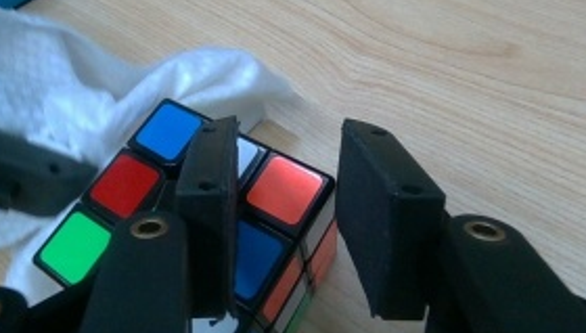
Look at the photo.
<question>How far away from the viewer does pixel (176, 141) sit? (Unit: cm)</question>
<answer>10.4</answer>
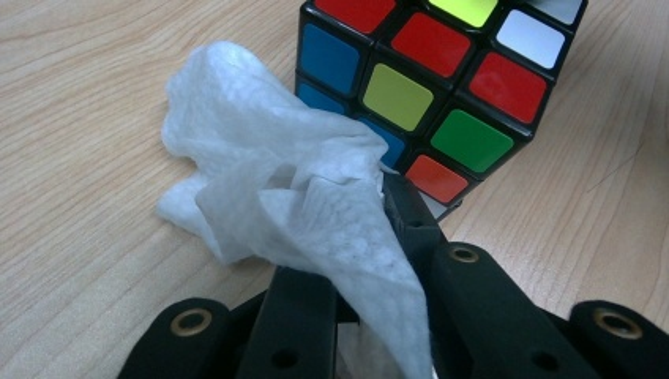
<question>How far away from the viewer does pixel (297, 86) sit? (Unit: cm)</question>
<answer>8.9</answer>
